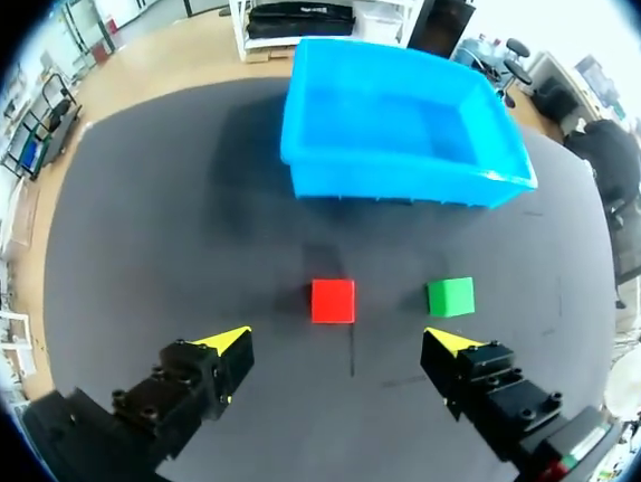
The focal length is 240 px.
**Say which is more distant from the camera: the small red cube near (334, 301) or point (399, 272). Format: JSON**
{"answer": "point (399, 272)"}

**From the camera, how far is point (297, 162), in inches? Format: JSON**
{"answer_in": 5.6}

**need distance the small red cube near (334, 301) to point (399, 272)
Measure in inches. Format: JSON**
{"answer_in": 2.7}

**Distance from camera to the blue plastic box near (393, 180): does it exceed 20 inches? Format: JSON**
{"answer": false}

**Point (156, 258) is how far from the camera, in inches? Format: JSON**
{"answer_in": 7.4}

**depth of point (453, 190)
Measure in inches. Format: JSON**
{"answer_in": 7.1}

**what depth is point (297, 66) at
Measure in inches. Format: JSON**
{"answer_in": 6.3}

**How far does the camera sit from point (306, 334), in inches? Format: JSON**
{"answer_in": 6.9}

